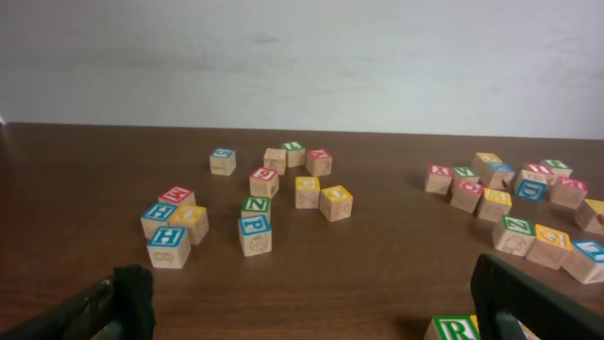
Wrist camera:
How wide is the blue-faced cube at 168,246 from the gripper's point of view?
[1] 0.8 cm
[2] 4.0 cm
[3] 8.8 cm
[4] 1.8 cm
[2]
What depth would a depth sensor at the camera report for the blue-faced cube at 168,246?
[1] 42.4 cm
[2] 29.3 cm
[2]
